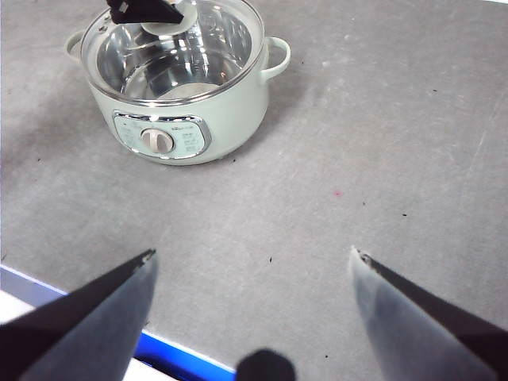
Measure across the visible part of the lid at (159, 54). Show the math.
Real size ≈ 23.3 cm
Edge pixels: (83, 64), (262, 41)
Apparent size = √((262 − 83)² + (64 − 41)²) = 180 px
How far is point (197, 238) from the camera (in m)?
0.467
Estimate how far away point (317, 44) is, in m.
0.654
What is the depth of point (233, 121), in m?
0.467
